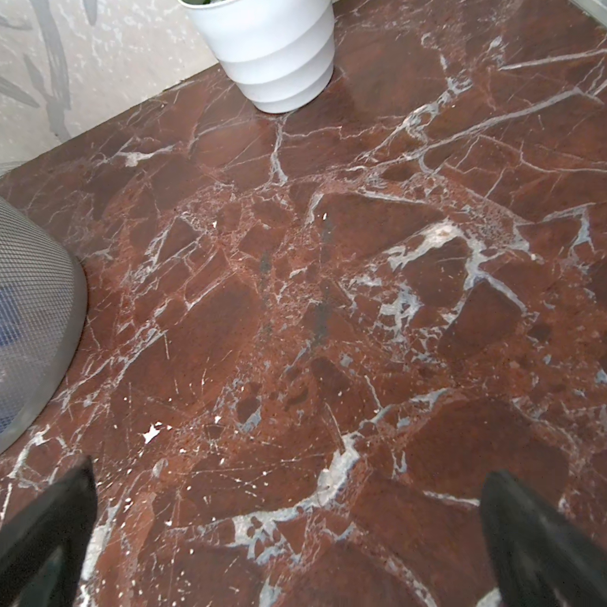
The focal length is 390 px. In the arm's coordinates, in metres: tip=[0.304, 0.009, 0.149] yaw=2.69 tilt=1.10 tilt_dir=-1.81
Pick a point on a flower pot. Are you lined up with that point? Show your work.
Flower pot: pixel (268, 31)
Going straight down, the gripper lands at: (377, 514)
Error right in the image ~ -0.026 m
Error up in the image ~ 0.301 m
Image right, in the arm's axes = (cos(yaw), sin(yaw)) = (cos(2.69), sin(2.69)) = (-0.900, 0.436)
Image up, in the arm's axes = (-sin(yaw), cos(yaw)) = (-0.436, -0.900)
Move = error right * image right + error up * image up = -0.026 * (-0.900, 0.436) + 0.301 * (-0.436, -0.900) = (-0.108, -0.282) m
Target = tip + move = (0.304, 0.009) + (-0.108, -0.282) = (0.196, -0.273) m
Length of the move = sqrt((-0.108)**2 + (-0.282)**2) = 0.302 m
Lined up (within 0.02 m)? 0.302 >= 0.02, so no
